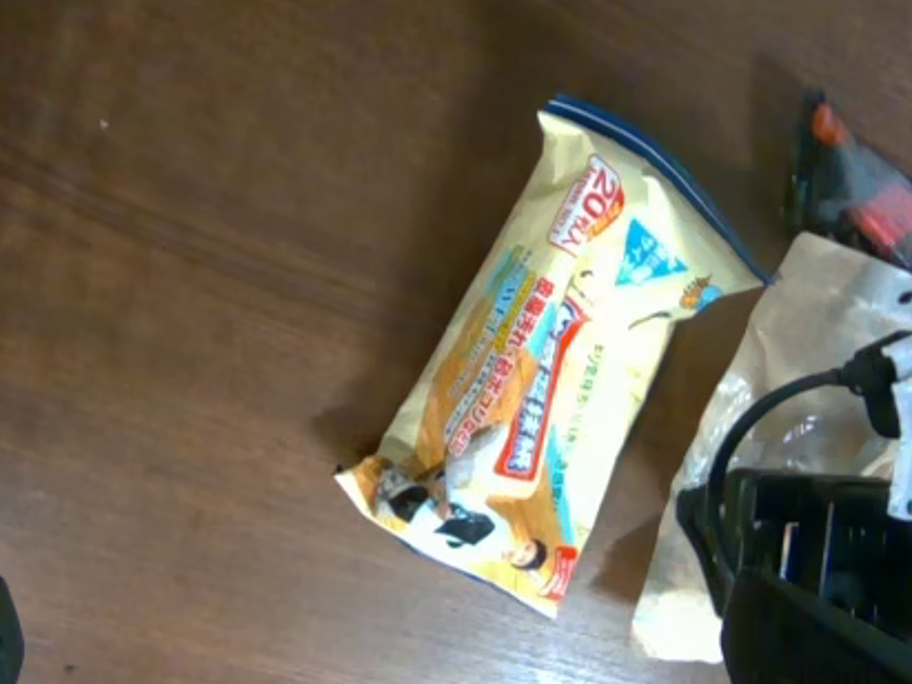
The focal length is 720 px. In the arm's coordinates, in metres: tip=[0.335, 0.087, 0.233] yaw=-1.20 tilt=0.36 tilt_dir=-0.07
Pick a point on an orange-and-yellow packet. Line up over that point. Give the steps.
Orange-and-yellow packet: at (620, 254)
Spot straight below the gripper: (294, 361)
Gap right in the picture ≈ 0.136 m
Gap up in the picture ≈ 0.050 m
Picture right, in the arm's axes = (cos(yaw), sin(yaw)) = (cos(-1.20), sin(-1.20)) = (0.362, -0.932)
Picture up, in the arm's axes = (-sin(yaw), cos(yaw)) = (0.932, 0.362)
Move = gap right * picture right + gap up * picture up = 0.136 * (0.362, -0.932) + 0.050 * (0.932, 0.362) = (0.096, -0.109) m
Goal = tip + move = (0.335, 0.087) + (0.096, -0.109) = (0.431, -0.022) m
Distance to move = sqrt(0.096^2 + (-0.109)^2) = 0.145 m
Lined up to begin with (within 0.02 m)? 0.145 >= 0.02, so no
